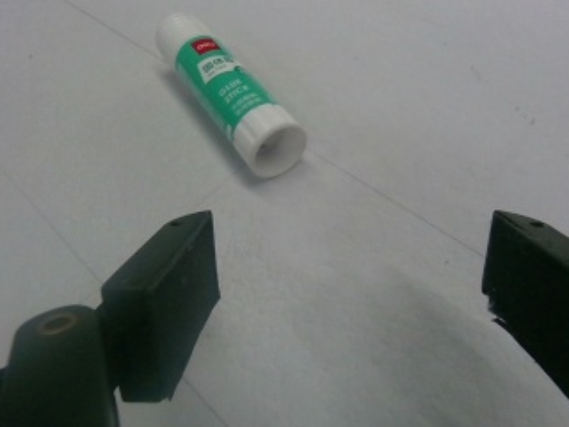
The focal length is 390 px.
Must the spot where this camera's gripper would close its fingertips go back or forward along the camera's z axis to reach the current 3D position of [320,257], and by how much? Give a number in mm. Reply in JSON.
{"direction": "forward", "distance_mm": 28}

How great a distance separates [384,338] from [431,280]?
0.026 metres

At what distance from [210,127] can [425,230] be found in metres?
0.106

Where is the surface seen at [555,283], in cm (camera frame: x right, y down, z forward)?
(5.2, 1.3, 6.9)

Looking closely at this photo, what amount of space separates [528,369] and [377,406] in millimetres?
47

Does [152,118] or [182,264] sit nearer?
[182,264]

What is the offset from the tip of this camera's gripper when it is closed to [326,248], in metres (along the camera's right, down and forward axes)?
(-0.003, 0.006, 0.030)

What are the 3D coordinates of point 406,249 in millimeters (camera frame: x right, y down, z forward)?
(44, 13, 136)

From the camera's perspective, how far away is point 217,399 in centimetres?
11.9

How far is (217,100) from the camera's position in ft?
0.512

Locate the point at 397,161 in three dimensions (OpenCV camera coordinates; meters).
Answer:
(0.047, -0.022, 0.157)

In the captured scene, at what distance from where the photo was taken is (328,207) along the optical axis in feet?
0.492

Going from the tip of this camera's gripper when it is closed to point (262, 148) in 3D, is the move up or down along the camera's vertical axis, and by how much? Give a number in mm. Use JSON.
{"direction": "up", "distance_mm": 31}

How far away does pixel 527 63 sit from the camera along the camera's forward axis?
0.589 ft

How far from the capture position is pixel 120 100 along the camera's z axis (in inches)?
7.83

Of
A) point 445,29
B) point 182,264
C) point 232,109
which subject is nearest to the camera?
point 182,264

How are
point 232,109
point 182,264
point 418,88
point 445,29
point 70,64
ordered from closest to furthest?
point 182,264
point 232,109
point 418,88
point 445,29
point 70,64

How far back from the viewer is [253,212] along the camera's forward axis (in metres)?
0.153

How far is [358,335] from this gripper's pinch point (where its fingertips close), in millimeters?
35

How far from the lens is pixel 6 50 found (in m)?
0.235

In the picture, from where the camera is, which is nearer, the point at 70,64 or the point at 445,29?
the point at 445,29

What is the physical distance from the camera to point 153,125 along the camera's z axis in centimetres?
18.6

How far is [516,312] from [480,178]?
8.0 cm

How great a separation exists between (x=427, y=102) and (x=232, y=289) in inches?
4.71

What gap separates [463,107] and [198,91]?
117mm

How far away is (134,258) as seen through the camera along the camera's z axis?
7.7cm

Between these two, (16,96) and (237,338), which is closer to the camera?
(237,338)
